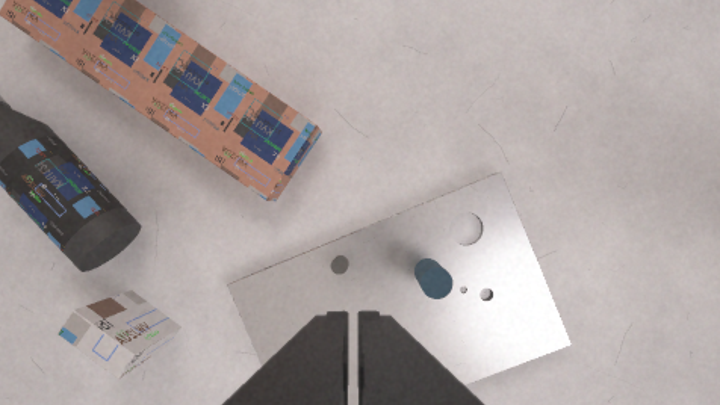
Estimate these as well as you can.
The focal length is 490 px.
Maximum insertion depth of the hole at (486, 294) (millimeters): 10 millimetres
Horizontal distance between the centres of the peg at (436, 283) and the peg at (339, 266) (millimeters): 60 millimetres
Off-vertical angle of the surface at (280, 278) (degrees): 90 degrees
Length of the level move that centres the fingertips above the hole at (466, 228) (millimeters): 67 millimetres
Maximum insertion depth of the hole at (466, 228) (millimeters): 7 millimetres
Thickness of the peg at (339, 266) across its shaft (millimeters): 11 millimetres
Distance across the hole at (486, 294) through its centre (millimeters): 10 millimetres
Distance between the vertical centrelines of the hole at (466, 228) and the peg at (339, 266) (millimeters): 88 millimetres
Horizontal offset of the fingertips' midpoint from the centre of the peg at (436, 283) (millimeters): 43 millimetres
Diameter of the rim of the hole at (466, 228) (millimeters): 23 millimetres
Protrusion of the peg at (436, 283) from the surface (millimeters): 51 millimetres
